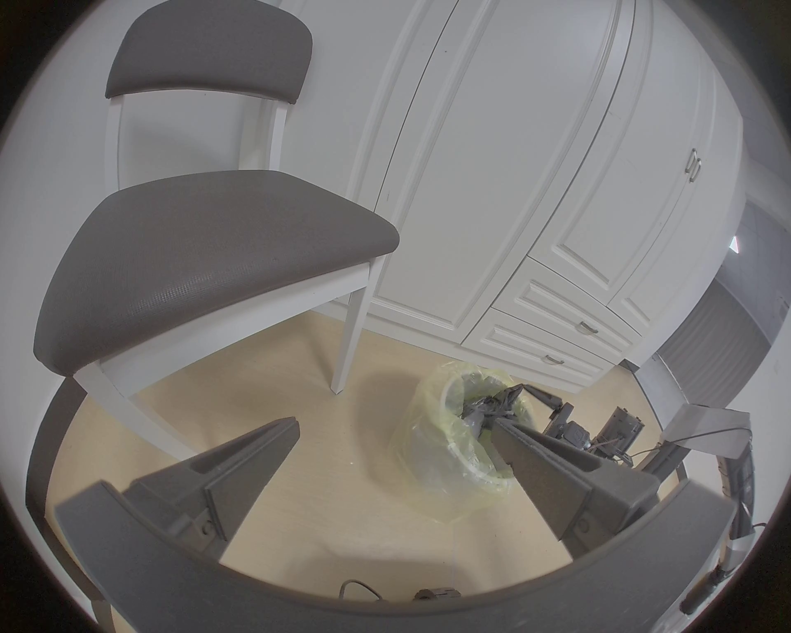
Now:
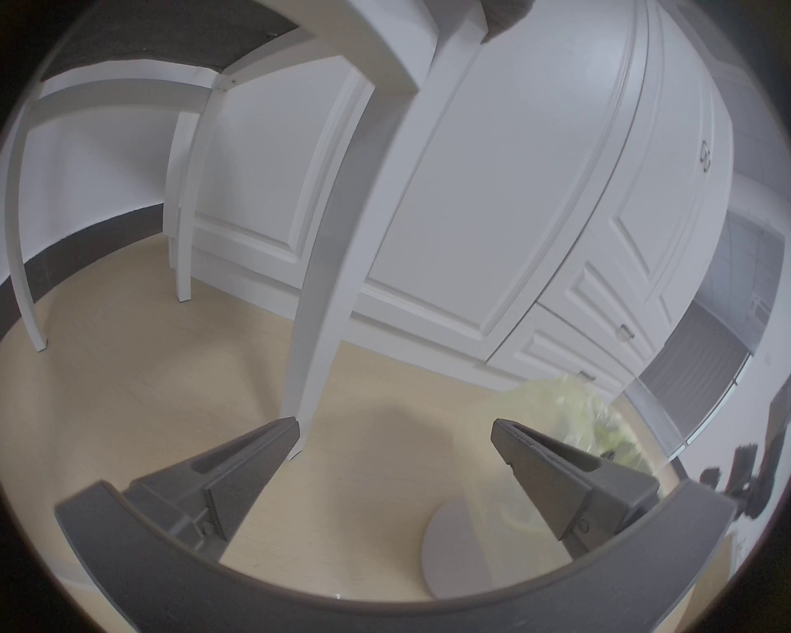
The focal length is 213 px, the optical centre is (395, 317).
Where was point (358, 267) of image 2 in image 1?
[360, 323]
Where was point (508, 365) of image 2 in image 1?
[477, 347]
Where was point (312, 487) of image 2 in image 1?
[347, 407]
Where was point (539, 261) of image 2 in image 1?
[488, 281]
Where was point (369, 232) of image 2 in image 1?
[361, 316]
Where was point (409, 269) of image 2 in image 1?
[401, 290]
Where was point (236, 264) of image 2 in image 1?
hidden
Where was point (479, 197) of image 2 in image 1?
[440, 247]
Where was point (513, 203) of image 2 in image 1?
[463, 248]
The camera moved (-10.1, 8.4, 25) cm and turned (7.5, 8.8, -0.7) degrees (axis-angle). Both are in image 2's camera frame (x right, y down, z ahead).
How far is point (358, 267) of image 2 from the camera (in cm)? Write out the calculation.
In image 1: (360, 323)
Lens distortion: small
Corrected for the turn = (360, 323) rotated by (-7.5, -8.8, 0.7) degrees = (324, 351)
Parallax in y = 351 - 267 = 84 px
Pixels from centre = 351 - 317 = 34 px
Depth = (focal length * move down - pixels from centre * move ahead) / parallax = (213 * 8.4 - 34 * 25) / 84 = (1789.2 - 850) / 84 = 939.2 / 84 = 11.2 cm
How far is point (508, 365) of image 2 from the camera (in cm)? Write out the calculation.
In image 1: (477, 347)
Lens distortion: too large to triangulate
Estimated depth: about 48.8 cm
